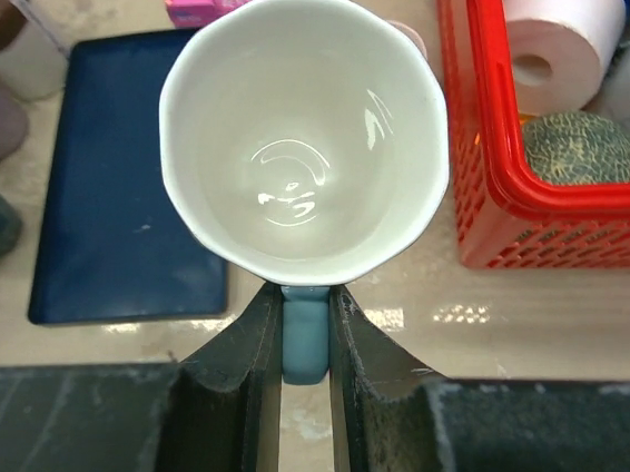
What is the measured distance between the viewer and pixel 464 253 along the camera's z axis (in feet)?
1.286

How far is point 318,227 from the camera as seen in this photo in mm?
148

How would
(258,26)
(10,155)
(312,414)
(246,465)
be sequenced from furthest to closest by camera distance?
(10,155)
(312,414)
(258,26)
(246,465)

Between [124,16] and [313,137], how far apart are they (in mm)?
558

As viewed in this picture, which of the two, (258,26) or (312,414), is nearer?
(258,26)

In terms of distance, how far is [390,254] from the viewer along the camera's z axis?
4.93 inches

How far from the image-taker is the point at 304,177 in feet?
0.509

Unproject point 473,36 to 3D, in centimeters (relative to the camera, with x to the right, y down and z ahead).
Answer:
(8.4, -10.6, 23.2)

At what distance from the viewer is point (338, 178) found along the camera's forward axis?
0.154 metres

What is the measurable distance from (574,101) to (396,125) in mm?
314

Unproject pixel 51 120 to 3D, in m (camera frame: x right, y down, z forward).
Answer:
(-0.325, -0.142, 0.533)

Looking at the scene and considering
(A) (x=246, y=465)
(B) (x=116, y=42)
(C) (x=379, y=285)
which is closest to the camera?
(A) (x=246, y=465)

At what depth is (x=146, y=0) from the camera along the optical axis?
23.00 inches

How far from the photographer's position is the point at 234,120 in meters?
0.141

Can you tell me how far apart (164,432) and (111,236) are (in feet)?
1.588

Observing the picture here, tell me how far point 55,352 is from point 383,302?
334 millimetres

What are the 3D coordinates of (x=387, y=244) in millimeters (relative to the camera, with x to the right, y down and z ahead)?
(21, 2, 129)

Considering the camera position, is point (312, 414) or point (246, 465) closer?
point (246, 465)

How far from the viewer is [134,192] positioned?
0.487 meters

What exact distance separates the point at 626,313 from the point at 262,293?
403 mm

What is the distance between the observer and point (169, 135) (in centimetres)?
12.0

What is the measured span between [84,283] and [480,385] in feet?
1.629
